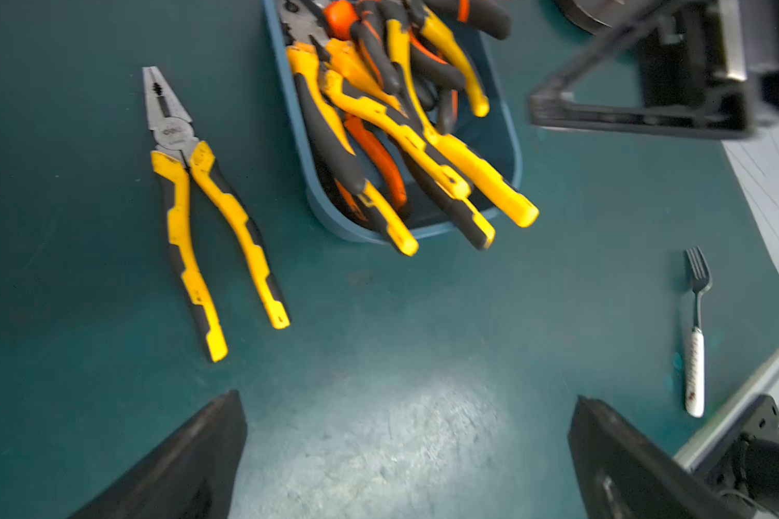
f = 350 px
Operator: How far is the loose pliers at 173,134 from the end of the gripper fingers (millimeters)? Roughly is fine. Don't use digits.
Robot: two hundred sixteen millimetres
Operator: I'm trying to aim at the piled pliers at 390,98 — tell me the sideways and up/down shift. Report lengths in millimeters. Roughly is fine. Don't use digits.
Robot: left by twelve millimetres, then up by fifty-three millimetres
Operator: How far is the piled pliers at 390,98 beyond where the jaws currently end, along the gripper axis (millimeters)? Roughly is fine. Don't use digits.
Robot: one hundred seventy-one millimetres
